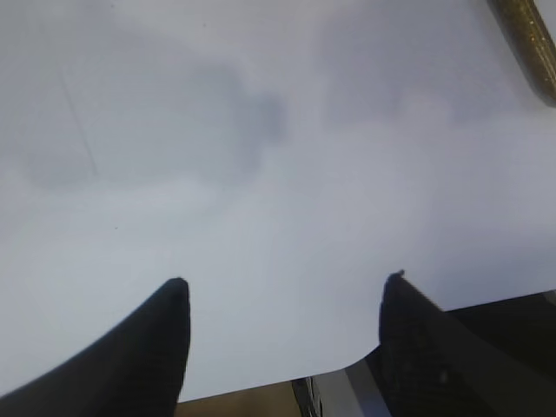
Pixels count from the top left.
tool tip to the gold glue @ (525,39), in tool frame
Tell me briefly.
4.4 inches right, 2.7 inches up and 4.4 inches forward, gripper frame.
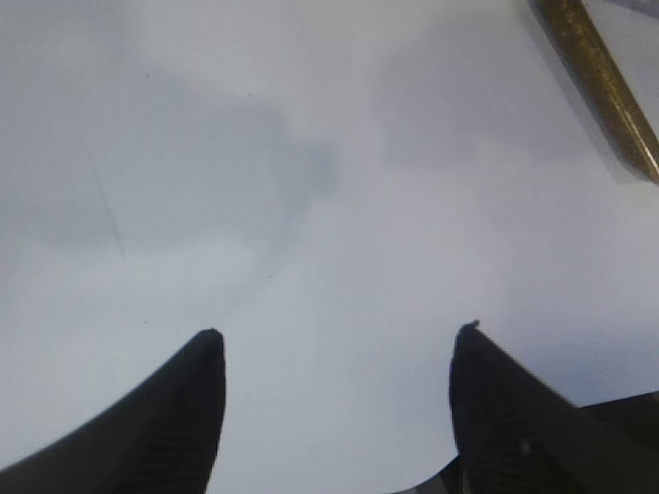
tool tip to the gold glue stick @ (602,89), in tool frame
Tell me briefly.
4.3 inches right, 2.0 inches up and 4.6 inches forward, gripper frame.
